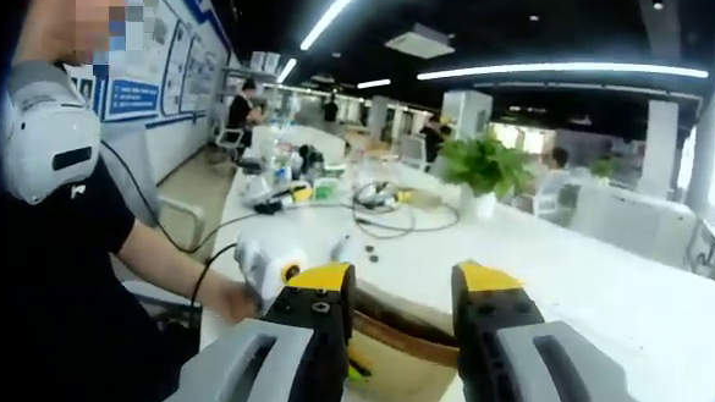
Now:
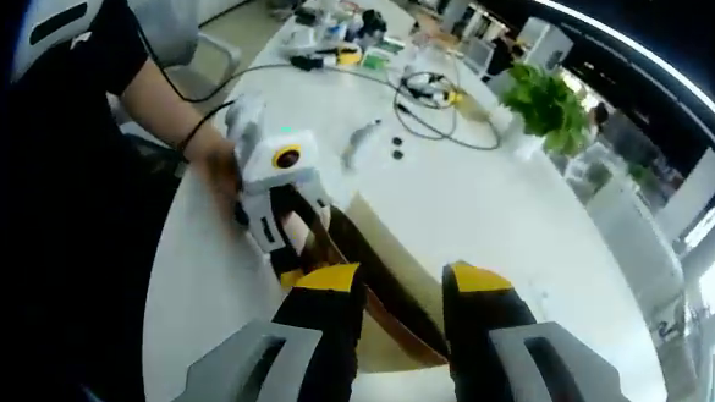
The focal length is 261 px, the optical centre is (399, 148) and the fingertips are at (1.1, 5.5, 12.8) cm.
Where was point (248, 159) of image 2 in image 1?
[263, 280]
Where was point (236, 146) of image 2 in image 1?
[249, 276]
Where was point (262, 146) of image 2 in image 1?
[271, 266]
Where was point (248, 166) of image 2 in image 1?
[264, 286]
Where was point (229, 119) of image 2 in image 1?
[238, 255]
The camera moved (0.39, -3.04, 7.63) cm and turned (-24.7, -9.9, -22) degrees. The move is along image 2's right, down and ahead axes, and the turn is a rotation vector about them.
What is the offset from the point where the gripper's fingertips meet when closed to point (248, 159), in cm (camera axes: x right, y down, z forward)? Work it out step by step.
Match in image 1: (263, 280)
Lens distortion: too large to triangulate
Depth by eye ≈ 18.6 cm
Right of the camera ≈ -12.3 cm
Down from the camera ≈ 0.9 cm
From the fingertips = (right, down, depth) - fingertips = (-12.3, 0.9, 18.6) - (1.1, 5.5, 12.8) = (-13.4, -4.6, 5.8) cm
Between the fingers? no
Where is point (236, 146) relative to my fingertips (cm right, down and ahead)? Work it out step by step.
Match in image 1: (249, 276)
Lens distortion: too large to triangulate
Depth by eye ≈ 19.7 cm
Right of the camera ≈ -14.4 cm
Down from the camera ≈ -0.2 cm
From the fingertips = (right, down, depth) - fingertips = (-14.4, -0.2, 19.7) - (1.1, 5.5, 12.8) = (-15.5, -5.7, 6.9) cm
Between the fingers? no
